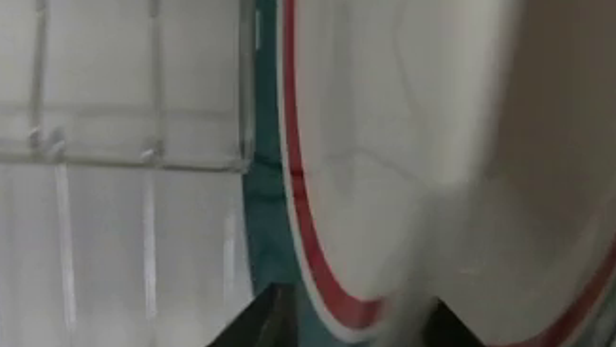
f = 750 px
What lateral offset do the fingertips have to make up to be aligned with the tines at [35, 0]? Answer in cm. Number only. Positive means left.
+11.7
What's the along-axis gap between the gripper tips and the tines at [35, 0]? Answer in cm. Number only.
15.7
